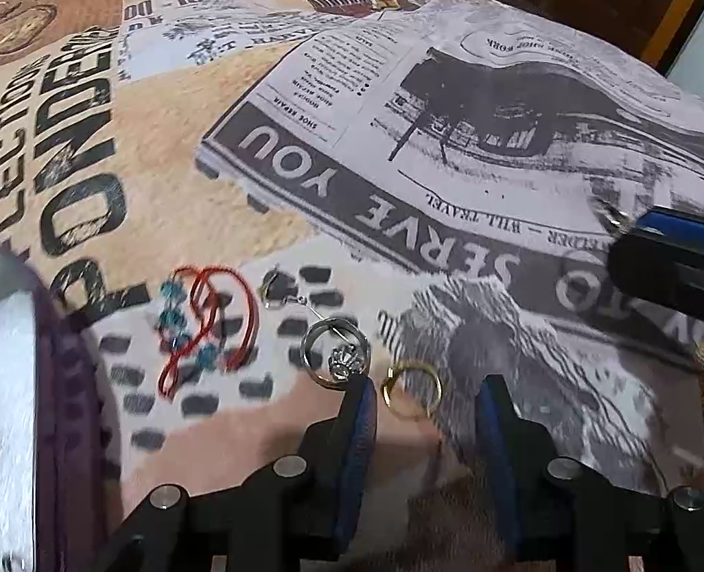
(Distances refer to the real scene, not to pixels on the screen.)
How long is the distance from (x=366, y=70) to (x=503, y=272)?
0.395 feet

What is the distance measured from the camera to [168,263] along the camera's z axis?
139 millimetres

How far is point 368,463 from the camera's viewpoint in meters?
0.102

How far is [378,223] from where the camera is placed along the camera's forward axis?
160 millimetres

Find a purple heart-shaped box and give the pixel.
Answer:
(64, 411)

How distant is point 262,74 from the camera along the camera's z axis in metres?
0.174

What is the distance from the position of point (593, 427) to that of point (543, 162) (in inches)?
4.35

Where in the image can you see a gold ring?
(411, 387)

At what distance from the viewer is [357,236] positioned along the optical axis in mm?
156

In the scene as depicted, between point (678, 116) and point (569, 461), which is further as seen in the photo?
point (678, 116)

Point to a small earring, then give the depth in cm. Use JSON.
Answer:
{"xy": [283, 291], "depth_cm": 14.1}

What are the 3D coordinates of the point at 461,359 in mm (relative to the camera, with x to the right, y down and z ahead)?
(36, 25, 134)

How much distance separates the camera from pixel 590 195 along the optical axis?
0.142 m

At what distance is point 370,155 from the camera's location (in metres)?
0.172

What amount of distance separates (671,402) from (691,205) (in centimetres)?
7.6

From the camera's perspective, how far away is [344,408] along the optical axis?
10.3 cm

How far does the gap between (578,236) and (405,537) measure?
11.8 centimetres

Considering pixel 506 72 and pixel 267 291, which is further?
pixel 506 72

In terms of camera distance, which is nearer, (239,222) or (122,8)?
(239,222)

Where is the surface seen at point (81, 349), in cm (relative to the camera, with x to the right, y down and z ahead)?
(-9.0, 2.0, 11.7)

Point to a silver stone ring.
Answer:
(337, 354)
